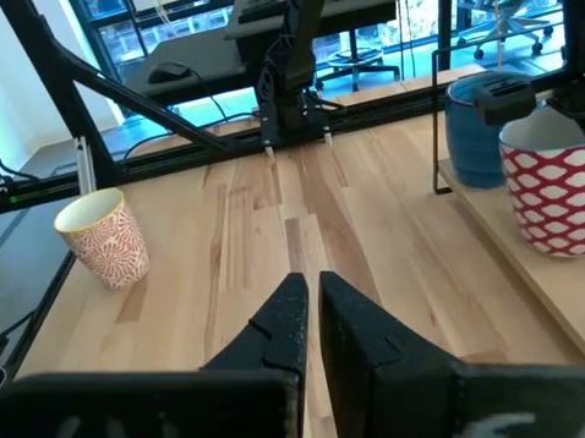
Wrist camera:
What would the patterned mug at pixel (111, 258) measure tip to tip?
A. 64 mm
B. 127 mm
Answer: B
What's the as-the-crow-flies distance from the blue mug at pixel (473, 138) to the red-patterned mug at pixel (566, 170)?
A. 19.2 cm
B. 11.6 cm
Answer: B
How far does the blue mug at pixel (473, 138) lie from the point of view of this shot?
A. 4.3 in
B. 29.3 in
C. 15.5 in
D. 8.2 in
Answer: C
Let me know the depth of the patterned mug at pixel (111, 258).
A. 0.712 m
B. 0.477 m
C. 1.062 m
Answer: B
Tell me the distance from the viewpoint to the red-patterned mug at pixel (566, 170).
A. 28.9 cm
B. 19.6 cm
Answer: A
